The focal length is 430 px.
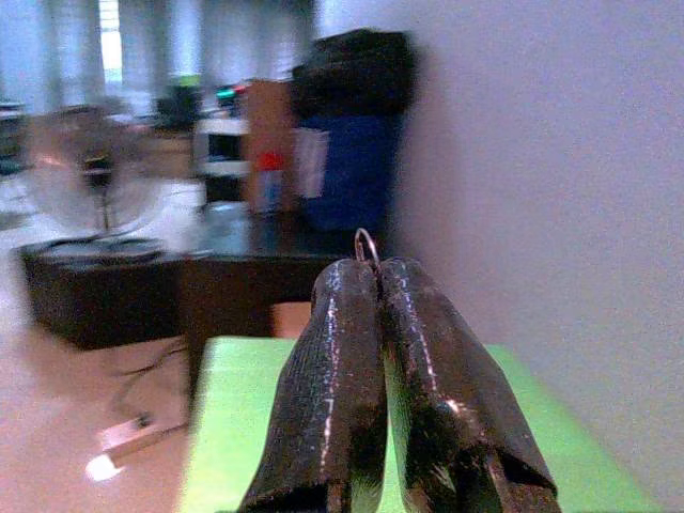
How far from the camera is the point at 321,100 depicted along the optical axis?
40.58 inches

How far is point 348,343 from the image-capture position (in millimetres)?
65

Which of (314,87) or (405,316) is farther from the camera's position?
(314,87)

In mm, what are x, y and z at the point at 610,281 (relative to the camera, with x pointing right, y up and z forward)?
(303, -32, 487)

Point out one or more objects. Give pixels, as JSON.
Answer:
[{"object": "key ring", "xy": [366, 245]}]

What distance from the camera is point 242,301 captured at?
0.930 m

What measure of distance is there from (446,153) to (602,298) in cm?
46.0

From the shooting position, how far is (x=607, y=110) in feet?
1.630

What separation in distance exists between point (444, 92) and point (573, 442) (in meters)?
0.673

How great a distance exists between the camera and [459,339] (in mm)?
67

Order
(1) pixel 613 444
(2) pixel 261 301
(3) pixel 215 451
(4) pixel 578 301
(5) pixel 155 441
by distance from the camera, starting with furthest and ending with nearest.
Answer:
(5) pixel 155 441 > (2) pixel 261 301 > (4) pixel 578 301 > (1) pixel 613 444 > (3) pixel 215 451

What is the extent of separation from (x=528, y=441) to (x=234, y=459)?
16.76 inches

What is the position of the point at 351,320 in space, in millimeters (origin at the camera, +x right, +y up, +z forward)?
(1, -11, 70)

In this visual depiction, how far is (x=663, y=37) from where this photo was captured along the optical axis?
0.432 metres

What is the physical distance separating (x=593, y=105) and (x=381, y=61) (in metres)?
0.549

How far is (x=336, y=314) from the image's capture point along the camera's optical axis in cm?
7.1

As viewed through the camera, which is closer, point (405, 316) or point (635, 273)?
point (405, 316)

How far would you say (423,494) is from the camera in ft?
0.212
